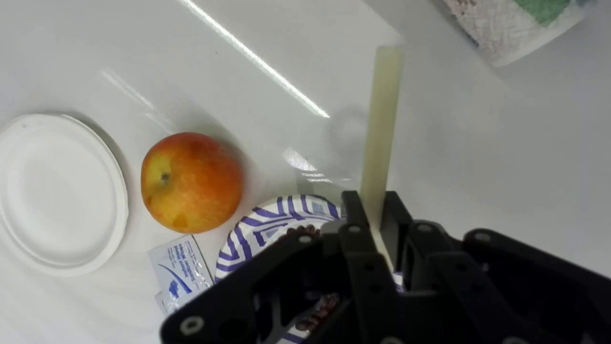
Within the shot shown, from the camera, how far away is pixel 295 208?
0.259m

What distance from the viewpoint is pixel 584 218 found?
0.252 meters

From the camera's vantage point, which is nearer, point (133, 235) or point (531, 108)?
point (531, 108)

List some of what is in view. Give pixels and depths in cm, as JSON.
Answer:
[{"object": "wipe packet", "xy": [178, 269], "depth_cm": 31.8}, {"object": "handle", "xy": [382, 129], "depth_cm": 14.9}]

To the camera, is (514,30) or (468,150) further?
(468,150)

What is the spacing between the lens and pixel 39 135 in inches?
12.52

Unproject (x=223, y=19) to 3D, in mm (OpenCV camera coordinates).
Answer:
(-67, -124, 280)

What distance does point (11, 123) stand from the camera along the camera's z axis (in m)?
0.315

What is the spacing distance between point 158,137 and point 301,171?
0.131 meters

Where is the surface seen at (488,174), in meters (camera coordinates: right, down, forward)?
(0.134, 0.000, 0.260)

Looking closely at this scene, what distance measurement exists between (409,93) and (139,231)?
0.265m

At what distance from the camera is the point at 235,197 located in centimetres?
26.6

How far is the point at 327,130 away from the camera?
278mm

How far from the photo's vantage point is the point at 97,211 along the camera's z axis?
324mm

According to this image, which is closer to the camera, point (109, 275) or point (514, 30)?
point (514, 30)

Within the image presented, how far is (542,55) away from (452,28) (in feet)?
0.208

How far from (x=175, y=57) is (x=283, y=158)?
4.90 inches

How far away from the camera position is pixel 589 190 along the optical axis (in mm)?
248
